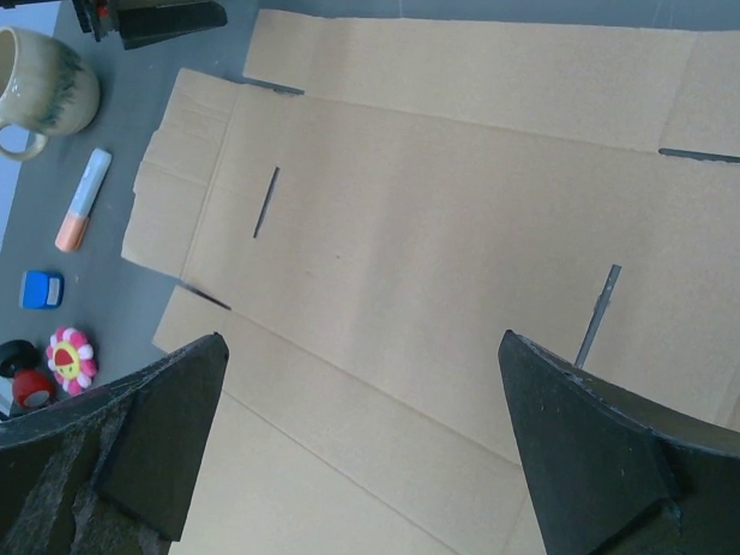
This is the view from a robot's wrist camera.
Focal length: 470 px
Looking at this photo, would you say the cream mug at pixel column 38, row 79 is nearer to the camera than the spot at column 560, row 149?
No
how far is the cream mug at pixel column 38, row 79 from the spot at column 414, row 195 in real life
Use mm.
It's about 417mm.
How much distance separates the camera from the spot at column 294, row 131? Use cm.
The depth is 37.1cm.
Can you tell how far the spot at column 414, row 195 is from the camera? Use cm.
Close to 30.8cm.
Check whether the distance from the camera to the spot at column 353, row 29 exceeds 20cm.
Yes
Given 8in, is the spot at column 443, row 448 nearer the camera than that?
No
